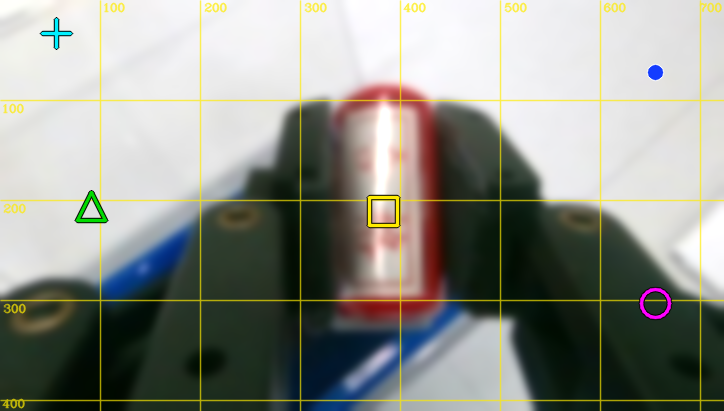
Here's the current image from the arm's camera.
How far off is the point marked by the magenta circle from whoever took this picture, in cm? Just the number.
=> 6.3
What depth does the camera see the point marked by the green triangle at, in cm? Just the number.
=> 19.7
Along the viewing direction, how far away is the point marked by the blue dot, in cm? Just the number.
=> 22.7
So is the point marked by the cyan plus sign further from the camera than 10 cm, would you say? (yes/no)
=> yes
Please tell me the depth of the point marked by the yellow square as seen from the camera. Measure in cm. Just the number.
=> 10.1
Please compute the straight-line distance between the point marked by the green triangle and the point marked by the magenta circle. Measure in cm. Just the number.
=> 19.7
